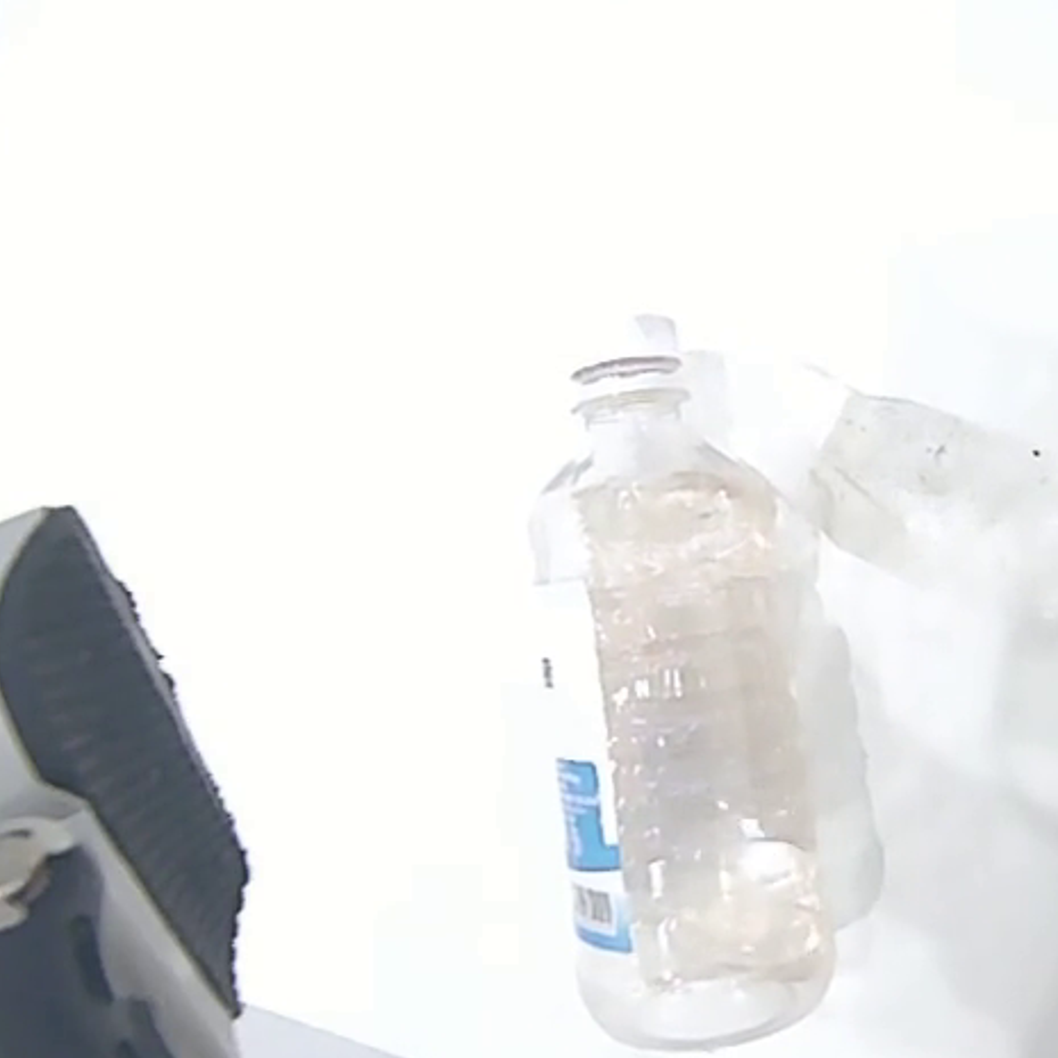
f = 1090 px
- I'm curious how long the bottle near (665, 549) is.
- 19.7 centimetres.
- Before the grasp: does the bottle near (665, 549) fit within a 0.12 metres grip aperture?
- Yes.
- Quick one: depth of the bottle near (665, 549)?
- 27.9 centimetres.
